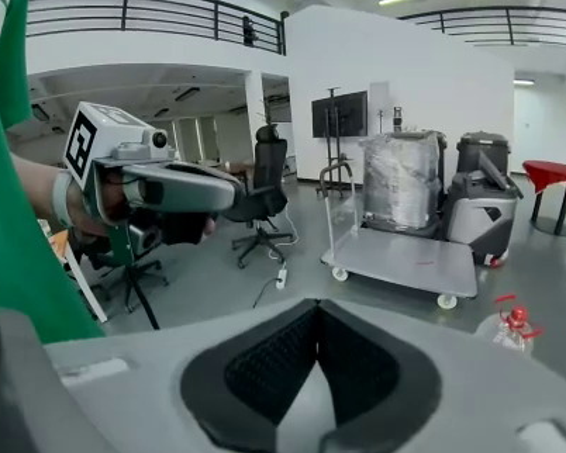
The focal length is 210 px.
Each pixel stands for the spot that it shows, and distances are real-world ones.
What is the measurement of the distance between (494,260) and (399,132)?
1380 millimetres

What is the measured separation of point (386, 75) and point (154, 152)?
361.6 centimetres

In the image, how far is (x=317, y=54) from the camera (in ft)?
10.340

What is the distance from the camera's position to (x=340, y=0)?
4.132 metres

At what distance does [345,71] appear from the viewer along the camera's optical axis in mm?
2933

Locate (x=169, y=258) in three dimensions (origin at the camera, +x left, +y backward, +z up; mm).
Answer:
(1227, -2258, -359)

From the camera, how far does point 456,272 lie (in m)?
1.150

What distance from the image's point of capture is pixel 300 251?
2110 millimetres

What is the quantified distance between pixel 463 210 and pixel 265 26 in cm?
481.3

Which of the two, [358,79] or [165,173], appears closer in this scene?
[165,173]

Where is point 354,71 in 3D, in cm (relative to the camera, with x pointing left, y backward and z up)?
(-111.4, -283.7, 257.0)

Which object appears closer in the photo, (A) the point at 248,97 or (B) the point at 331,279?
(B) the point at 331,279

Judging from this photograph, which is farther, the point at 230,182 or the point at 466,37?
the point at 466,37

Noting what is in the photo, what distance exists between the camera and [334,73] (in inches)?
121.90

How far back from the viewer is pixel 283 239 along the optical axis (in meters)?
2.354

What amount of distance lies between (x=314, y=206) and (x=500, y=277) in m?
2.479

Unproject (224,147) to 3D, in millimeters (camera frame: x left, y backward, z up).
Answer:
(2276, -7728, 2942)

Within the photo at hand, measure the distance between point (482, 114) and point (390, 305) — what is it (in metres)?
2.786

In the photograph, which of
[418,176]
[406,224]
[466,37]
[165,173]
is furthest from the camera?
[466,37]

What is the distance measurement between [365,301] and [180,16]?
4.468 meters

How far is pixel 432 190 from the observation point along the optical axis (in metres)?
1.570

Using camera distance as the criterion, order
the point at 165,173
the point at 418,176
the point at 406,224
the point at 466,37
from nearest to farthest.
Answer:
the point at 165,173 < the point at 418,176 < the point at 406,224 < the point at 466,37

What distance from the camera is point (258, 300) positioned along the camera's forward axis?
1558 millimetres
